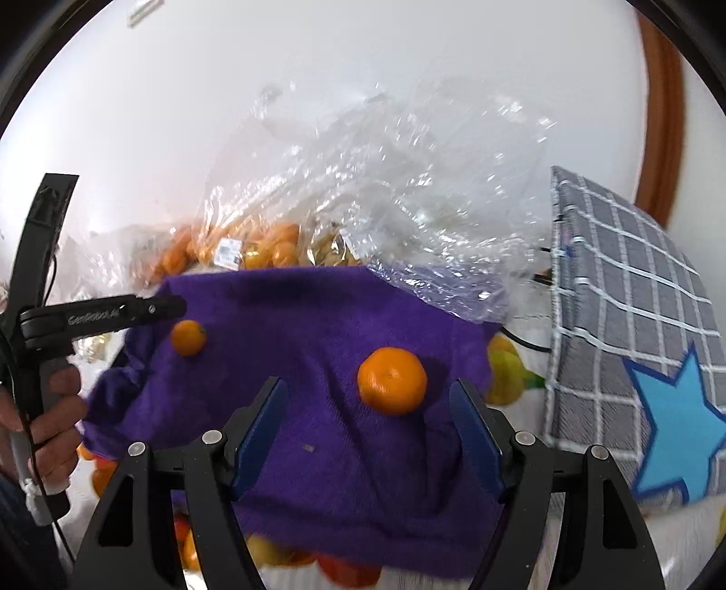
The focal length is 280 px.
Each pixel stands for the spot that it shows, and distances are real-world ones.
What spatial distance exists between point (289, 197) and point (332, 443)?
0.281 m

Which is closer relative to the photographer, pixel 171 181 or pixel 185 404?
pixel 185 404

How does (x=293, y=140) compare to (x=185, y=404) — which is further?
(x=293, y=140)

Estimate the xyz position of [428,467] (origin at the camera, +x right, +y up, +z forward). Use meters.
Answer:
(0.035, -0.092, 0.142)

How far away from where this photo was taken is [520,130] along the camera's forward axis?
137mm

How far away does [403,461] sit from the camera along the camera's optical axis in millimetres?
149

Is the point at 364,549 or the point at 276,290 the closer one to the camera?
the point at 364,549

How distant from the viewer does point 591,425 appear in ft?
0.408

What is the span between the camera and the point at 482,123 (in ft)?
0.481

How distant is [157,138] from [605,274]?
0.636 meters

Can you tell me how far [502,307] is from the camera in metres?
0.175

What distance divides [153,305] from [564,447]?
11.11 inches

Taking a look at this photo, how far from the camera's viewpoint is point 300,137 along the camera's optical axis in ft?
0.935

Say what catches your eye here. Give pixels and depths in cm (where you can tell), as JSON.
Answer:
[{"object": "purple towel", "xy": [318, 318], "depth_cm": 24.6}, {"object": "small orange", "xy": [188, 337], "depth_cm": 21.6}, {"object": "blue star", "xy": [681, 427]}, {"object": "grey checked cushion", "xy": [635, 291]}, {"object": "larger orange", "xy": [393, 380], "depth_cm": 15.7}]

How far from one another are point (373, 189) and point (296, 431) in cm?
22.0

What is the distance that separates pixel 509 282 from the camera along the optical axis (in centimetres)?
18.6

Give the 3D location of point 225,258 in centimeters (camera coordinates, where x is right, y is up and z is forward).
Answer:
(-18.3, 6.5, 32.2)

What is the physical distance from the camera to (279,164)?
30.5 cm
